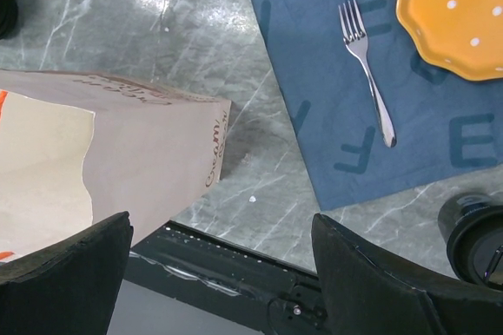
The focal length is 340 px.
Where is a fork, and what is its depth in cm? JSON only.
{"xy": [355, 37], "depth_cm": 37.0}
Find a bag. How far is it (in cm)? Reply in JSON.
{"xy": [154, 154], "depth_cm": 26.3}
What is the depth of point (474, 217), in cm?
30.4
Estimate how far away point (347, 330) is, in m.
0.105
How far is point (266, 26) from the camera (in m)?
0.390
